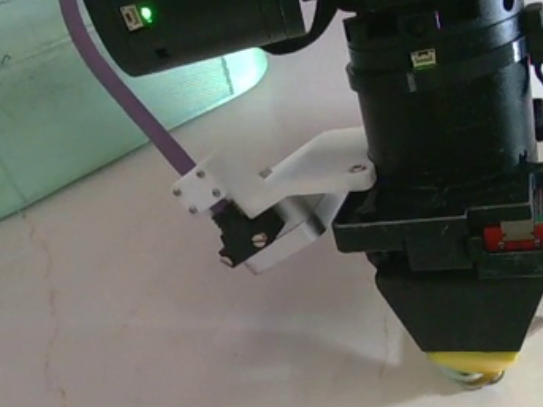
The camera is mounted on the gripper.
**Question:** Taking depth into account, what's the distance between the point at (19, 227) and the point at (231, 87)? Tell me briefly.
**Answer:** Close to 167 mm.

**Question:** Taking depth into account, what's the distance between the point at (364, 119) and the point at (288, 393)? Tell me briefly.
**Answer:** Close to 131 mm.

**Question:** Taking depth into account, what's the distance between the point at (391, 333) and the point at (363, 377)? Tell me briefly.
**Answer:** Close to 27 mm.

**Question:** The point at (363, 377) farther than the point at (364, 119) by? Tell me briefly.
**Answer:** The point at (363, 377) is farther by 61 mm.

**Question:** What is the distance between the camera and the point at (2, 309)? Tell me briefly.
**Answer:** I'd say 336 mm.

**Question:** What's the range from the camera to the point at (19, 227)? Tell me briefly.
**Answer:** I'd estimate 384 mm.

